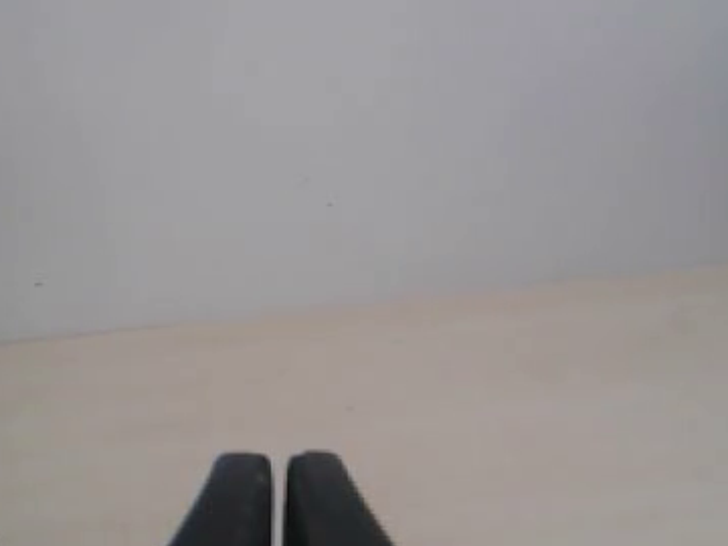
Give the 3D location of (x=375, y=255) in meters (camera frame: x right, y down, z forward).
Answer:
(0.008, -0.012, 0.706)

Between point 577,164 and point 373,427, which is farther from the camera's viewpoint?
point 577,164

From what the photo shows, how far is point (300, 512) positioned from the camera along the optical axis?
0.328 ft

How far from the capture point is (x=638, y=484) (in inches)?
20.20

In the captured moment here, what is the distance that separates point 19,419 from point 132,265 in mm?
136

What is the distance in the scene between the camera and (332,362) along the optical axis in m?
0.645

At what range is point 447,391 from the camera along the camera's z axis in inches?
23.85

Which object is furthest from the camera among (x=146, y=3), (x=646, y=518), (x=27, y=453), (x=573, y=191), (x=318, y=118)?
(x=573, y=191)

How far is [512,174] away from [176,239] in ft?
0.771

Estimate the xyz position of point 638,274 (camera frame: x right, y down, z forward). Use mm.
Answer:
(197, 0, 747)

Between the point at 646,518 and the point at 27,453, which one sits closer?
the point at 646,518

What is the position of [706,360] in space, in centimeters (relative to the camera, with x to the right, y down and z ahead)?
(20.6, 5.3, 62.9)

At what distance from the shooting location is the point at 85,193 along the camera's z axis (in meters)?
0.653

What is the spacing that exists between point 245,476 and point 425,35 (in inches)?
22.24

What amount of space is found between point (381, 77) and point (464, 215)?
4.60 inches

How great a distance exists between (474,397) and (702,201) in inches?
9.70

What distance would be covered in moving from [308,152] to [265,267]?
0.293 ft

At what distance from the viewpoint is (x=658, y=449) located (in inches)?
21.30

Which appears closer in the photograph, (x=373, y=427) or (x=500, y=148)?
(x=373, y=427)

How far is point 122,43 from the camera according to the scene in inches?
24.18

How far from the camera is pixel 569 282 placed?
739 mm

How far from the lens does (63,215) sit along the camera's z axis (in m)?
0.658

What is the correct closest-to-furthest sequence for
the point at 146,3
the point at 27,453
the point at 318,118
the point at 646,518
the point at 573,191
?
the point at 646,518 → the point at 27,453 → the point at 146,3 → the point at 318,118 → the point at 573,191
